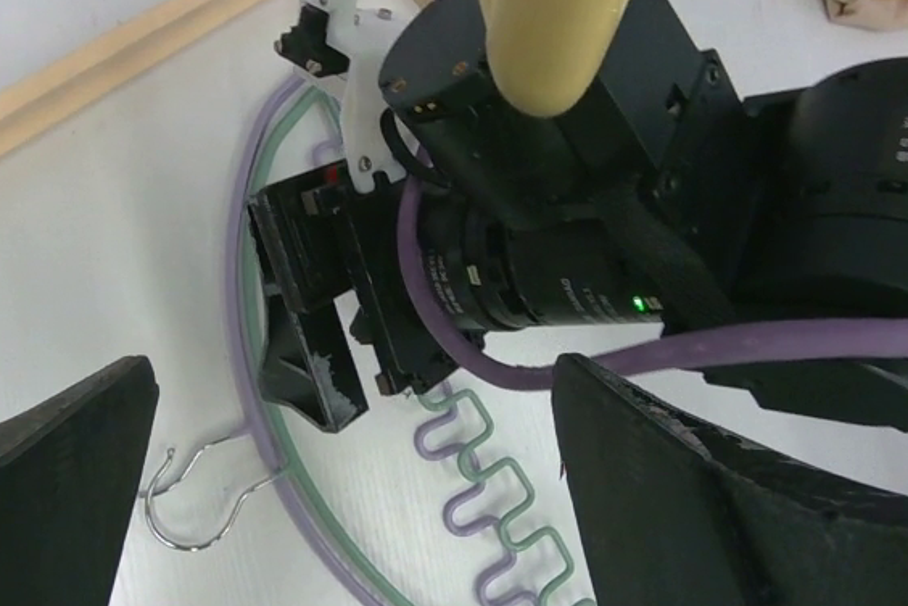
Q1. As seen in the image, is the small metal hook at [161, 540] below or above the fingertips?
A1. below

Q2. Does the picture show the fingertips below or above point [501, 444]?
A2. above

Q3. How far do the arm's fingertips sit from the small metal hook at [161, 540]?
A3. 10.7 inches

